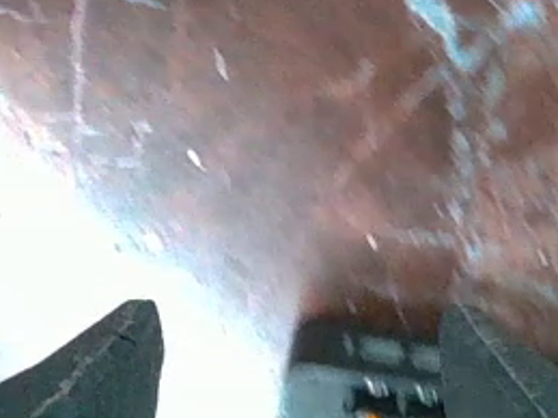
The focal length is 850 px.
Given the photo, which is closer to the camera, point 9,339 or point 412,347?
point 412,347

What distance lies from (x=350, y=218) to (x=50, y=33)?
0.276 ft

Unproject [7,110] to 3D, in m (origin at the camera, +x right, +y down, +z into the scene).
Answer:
(-0.066, -0.024, 0.208)

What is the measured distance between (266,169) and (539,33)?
0.071 metres

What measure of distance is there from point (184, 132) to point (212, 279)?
0.038 m

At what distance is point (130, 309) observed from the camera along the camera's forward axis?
13.8 centimetres

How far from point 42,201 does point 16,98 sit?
0.026m

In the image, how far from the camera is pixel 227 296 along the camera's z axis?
8.49 inches

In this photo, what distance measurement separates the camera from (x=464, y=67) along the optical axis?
0.197m

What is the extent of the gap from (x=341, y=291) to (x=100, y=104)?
0.246 ft

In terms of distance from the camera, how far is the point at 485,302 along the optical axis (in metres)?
0.211

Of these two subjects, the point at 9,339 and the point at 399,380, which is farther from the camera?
the point at 9,339

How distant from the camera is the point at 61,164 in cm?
21.1

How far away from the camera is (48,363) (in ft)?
0.366

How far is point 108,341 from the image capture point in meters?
0.121

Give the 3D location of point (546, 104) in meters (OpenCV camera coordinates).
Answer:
(0.063, -0.025, 0.197)

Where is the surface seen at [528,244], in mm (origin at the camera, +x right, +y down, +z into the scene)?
(61, 9, 206)

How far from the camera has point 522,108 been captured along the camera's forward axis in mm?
198

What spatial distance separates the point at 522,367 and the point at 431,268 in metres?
0.102

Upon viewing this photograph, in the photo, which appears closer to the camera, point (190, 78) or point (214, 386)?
point (190, 78)

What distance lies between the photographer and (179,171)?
0.208m
